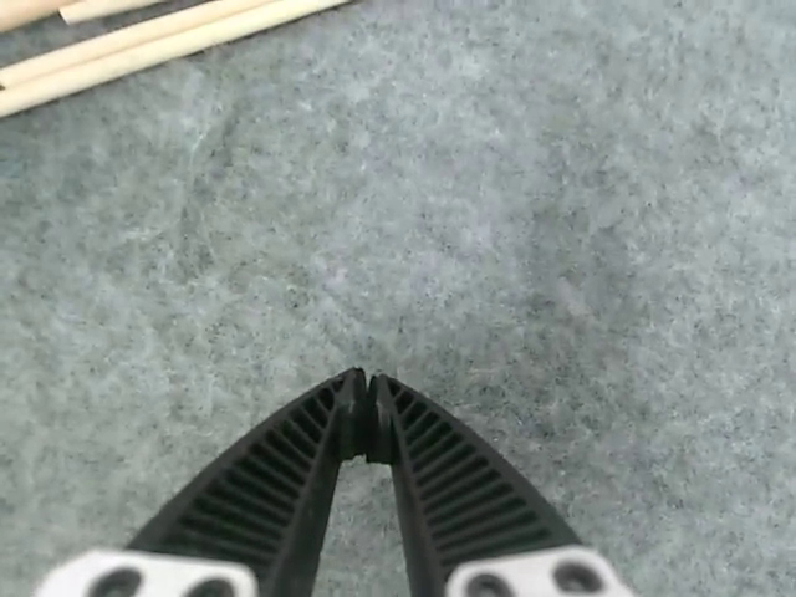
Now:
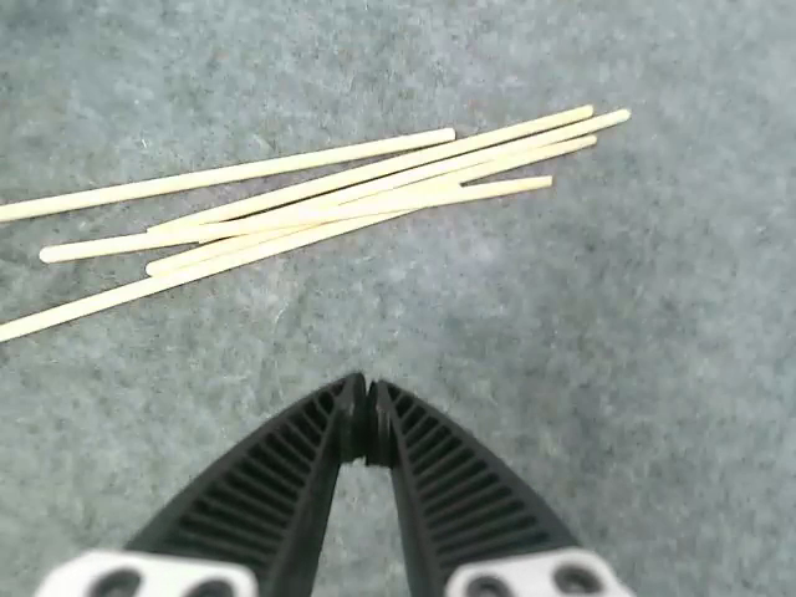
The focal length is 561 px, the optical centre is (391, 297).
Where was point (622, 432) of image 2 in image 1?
[653, 284]
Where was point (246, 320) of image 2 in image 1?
[153, 152]
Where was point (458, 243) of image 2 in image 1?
[435, 55]
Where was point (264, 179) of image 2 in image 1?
out of view
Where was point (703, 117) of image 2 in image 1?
out of view
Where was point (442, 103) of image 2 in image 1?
out of view
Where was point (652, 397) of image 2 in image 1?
[686, 240]
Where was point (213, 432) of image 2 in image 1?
[119, 306]
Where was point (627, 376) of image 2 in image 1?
[655, 215]
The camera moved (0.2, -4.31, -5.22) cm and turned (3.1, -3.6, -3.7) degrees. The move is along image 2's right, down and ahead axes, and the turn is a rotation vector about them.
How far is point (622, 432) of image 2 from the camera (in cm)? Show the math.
Match in image 1: (653, 284)
Lens distortion: small
With the camera's turn undone = (653, 284) rotated by (-3.1, 3.6, 3.7) degrees = (697, 333)
Parallax in y = 333 - 432 = -99 px
Pixels from centre = 333 - 297 = 36 px
Depth = (focal length * move down - pixels from centre * move ahead) / parallax = (561 * (-4.31) - 36 * (-5.22)) / (-99) = (-2417.91 - (-187.92)) / (-99) = -2229.99 / (-99) = 22.5 cm
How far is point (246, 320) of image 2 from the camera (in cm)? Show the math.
Match in image 1: (153, 152)
Lens distortion: small
With the camera's turn undone = (153, 152) rotated by (-3.1, 3.6, 3.7) degrees = (205, 174)
Parallax in y = 174 - 320 = -146 px
Pixels from centre = 174 - 297 = -123 px
Depth = (focal length * move down - pixels from centre * move ahead) / parallax = (561 * (-4.31) - (-123) * (-5.22)) / (-146) = (-2417.91 - 642.06) / (-146) = -3059.97 / (-146) = 21.0 cm
